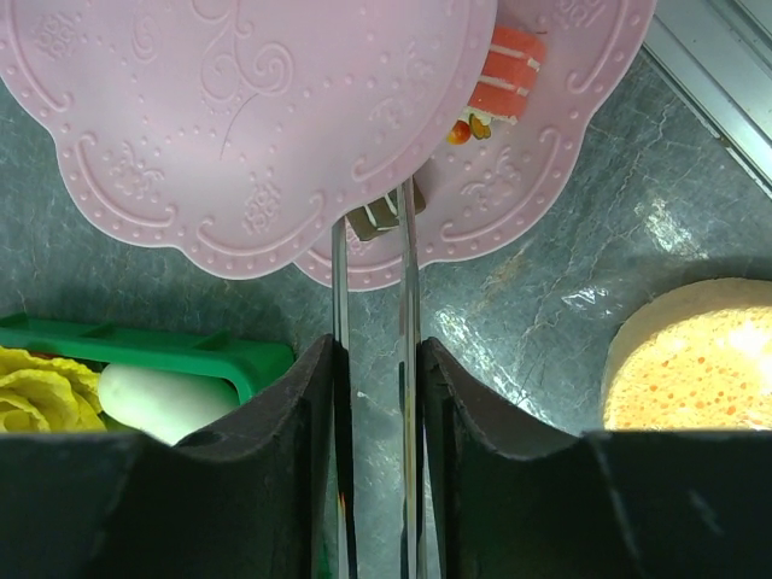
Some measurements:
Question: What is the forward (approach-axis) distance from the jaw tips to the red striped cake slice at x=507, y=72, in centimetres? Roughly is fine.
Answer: About 11 centimetres

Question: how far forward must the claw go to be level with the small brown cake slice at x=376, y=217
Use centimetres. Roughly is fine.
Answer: About 9 centimetres

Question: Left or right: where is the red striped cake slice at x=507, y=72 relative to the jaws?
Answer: Right

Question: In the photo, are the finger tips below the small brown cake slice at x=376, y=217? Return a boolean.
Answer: True

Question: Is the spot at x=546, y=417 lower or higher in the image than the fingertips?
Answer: Lower

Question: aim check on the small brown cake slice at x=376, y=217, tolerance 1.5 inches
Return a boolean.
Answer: True

